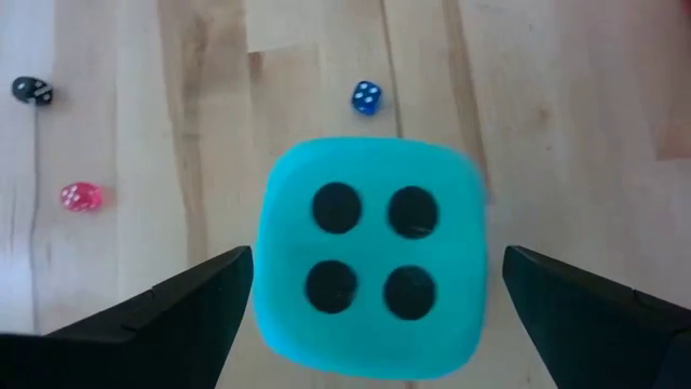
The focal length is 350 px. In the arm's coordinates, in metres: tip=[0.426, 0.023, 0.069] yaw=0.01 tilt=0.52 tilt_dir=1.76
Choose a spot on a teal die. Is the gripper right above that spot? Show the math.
Teal die: pixel (371, 259)
Going straight down, the gripper lands at: (380, 258)
Error right in the picture ≈ -0.003 m
Error up in the picture ≈ 0.000 m
Picture right, in the arm's axes = (cos(yaw), sin(yaw)) = (cos(0.01), sin(0.01)) = (1.000, 0.010)
Picture up, in the arm's axes = (-sin(yaw), cos(yaw)) = (-0.010, 1.000)
Move = error right × picture right + error up × picture up = -0.003 × (1.000, 0.010) + 0.000 × (-0.010, 1.000) = (-0.003, 0.000) m
New position = tip + move = (0.426, 0.023) + (-0.003, 0.000) = (0.423, 0.023) m
Length of the move = √((-0.003)² + 0.000²) = 0.003 m
Lined up (within 0.02 m)? 0.003 < 0.02, so yes
